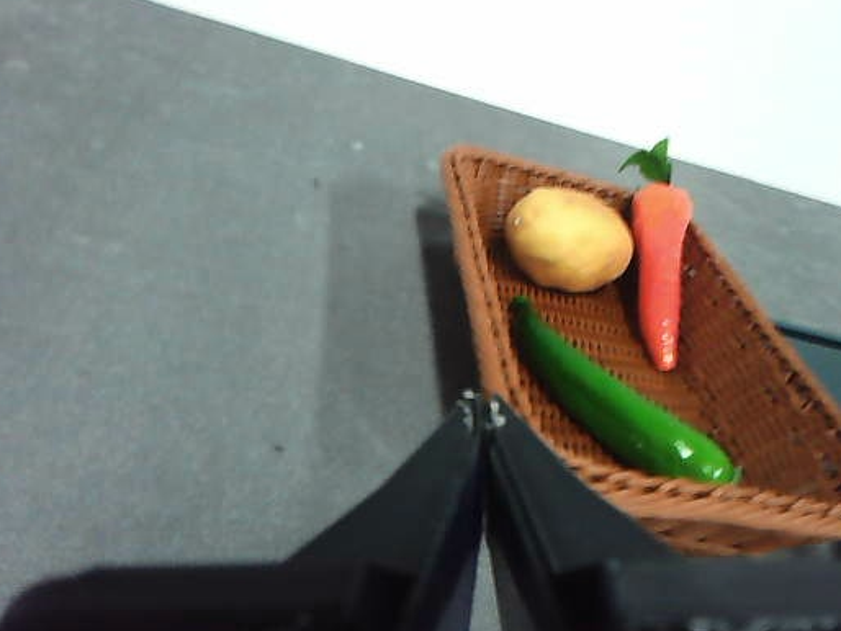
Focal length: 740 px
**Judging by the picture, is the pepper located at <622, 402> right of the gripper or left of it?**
right

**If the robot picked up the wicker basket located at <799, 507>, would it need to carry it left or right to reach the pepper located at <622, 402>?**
left

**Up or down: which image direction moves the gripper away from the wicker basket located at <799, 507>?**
up

